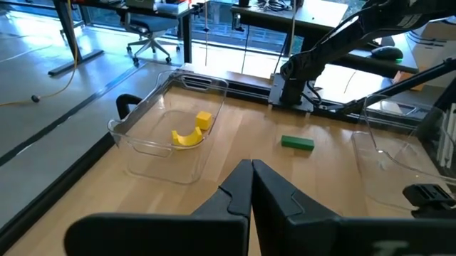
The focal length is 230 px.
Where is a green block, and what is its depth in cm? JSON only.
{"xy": [295, 142], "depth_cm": 54.6}
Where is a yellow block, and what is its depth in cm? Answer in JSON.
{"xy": [203, 116], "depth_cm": 55.6}
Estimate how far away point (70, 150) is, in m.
1.657
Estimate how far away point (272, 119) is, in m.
0.637
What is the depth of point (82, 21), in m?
3.580
